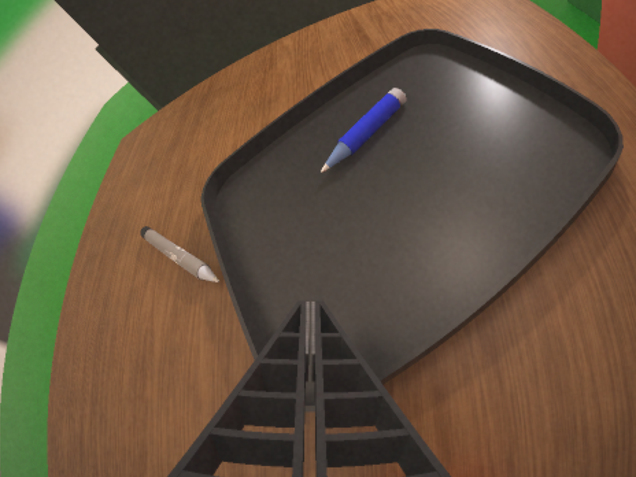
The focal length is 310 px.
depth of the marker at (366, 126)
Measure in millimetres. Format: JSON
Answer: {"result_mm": 205}
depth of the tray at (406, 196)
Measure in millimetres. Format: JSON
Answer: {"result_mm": 181}
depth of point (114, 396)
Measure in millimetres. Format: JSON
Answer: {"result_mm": 215}
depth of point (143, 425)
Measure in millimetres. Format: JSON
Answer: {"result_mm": 189}
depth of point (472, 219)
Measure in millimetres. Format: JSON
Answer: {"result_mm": 156}
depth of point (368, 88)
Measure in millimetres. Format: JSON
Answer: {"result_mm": 244}
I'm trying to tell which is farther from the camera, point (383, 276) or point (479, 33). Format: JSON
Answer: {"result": "point (479, 33)"}
